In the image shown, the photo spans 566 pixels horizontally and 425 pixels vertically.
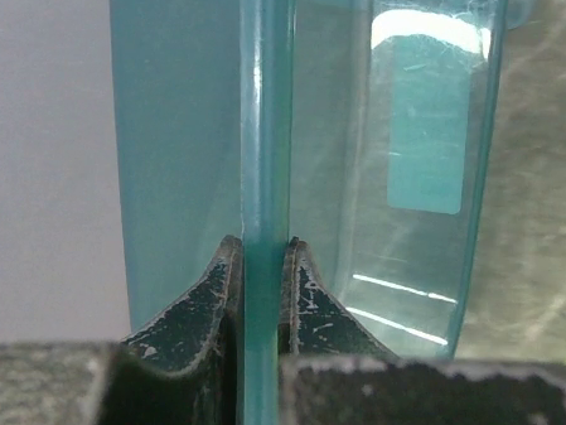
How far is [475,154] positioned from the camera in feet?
1.100

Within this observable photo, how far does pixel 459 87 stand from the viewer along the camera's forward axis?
318 mm

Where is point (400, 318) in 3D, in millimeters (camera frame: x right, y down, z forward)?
(81, 73, 379)

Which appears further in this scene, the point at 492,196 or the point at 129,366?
the point at 492,196

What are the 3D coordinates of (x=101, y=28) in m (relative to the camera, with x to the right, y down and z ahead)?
(-0.127, -0.129, 0.376)

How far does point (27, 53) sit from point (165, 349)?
0.311 meters

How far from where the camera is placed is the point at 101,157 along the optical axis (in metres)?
0.411

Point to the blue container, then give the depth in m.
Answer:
(392, 231), 0.363 m

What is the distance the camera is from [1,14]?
30.7 cm

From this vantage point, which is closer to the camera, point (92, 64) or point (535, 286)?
point (92, 64)

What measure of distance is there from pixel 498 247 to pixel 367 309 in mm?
147

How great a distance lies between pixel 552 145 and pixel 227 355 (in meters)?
0.443

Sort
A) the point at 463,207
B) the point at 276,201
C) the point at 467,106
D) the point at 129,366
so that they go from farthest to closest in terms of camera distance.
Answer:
the point at 463,207, the point at 467,106, the point at 276,201, the point at 129,366

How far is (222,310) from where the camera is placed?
95mm

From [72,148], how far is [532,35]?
385 mm

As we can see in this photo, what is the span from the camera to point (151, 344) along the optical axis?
0.257 feet

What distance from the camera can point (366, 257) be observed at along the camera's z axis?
0.371 metres

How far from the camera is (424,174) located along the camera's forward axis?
13.56 inches
